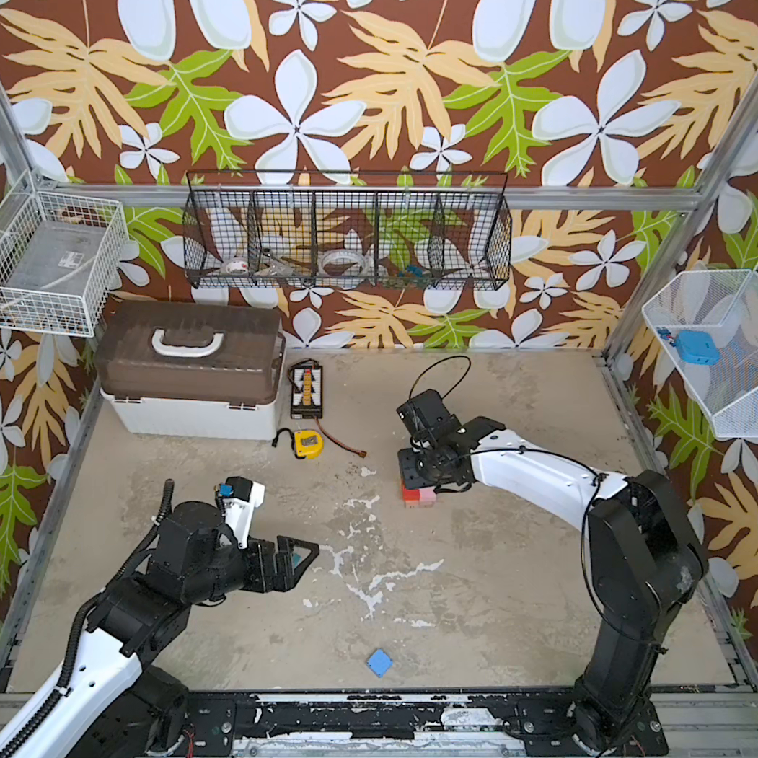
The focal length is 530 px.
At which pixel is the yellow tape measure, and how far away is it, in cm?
(308, 444), 103.9 cm
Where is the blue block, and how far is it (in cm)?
(380, 663), 80.8 cm
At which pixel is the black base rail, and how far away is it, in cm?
(542, 720), 75.6 cm
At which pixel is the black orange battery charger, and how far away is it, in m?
(306, 389), 1.140 m
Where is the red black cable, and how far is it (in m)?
(363, 454), 1.053 m
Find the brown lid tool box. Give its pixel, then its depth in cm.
(195, 388), 97.2 cm
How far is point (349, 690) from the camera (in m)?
0.80
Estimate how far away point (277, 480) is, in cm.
101.9
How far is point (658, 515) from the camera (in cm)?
52.9
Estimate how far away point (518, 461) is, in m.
0.61
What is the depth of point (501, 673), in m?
0.80
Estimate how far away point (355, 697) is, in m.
0.79
